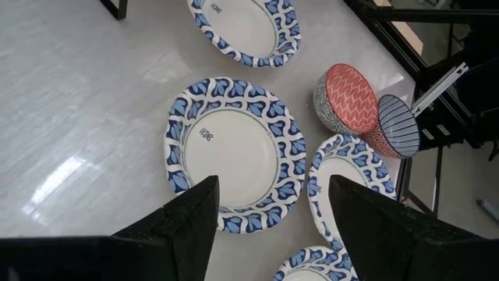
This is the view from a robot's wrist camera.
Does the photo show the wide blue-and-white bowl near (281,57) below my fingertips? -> No
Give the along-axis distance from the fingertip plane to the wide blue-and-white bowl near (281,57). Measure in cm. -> 29.7 centimetres
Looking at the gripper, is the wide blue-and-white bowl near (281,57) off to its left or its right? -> Right
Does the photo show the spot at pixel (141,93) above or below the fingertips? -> Above
